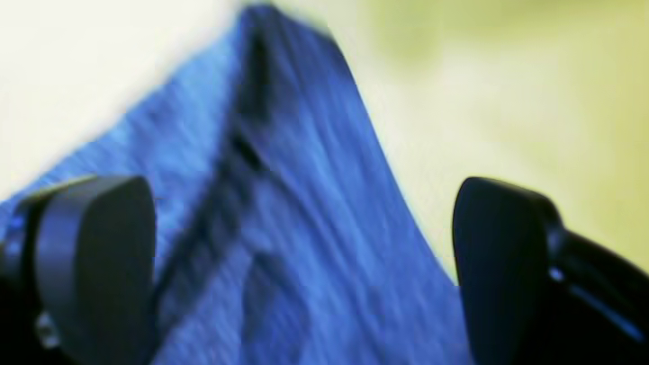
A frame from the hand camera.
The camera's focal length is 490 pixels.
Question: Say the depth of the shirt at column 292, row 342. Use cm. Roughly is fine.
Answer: around 16 centimetres

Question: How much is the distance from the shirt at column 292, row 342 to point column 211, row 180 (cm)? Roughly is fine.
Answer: around 6 centimetres

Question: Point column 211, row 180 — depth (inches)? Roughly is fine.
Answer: around 7 inches

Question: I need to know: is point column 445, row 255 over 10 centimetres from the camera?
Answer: yes

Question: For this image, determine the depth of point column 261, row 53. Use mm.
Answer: around 172 millimetres

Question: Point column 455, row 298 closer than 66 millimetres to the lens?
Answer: no

